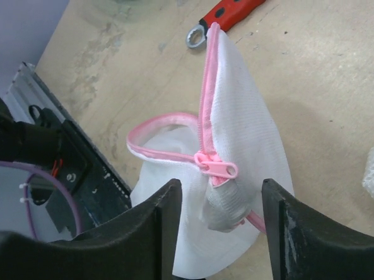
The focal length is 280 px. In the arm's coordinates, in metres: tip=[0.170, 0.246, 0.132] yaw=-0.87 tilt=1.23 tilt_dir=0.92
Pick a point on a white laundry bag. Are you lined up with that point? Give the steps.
White laundry bag: pixel (243, 120)
Spot straight below the gripper: (221, 183)
Error right in the image: about 0.011 m
Error up in the image: about 0.035 m
Image right, in the arm's axes = (cos(yaw), sin(yaw)) = (cos(-0.87), sin(-0.87)) = (0.645, -0.764)
Image up, in the arm's axes = (-sin(yaw), cos(yaw)) = (0.764, 0.645)
Move = error right * image right + error up * image up = 0.011 * (0.645, -0.764) + 0.035 * (0.764, 0.645) = (0.034, 0.014) m
New position = tip + move = (0.170, 0.246) + (0.034, 0.014) = (0.204, 0.260) m
Length of the move = sqrt(0.034^2 + 0.014^2) = 0.037 m
Lined up (within 0.02 m)? 0.037 >= 0.02, so no
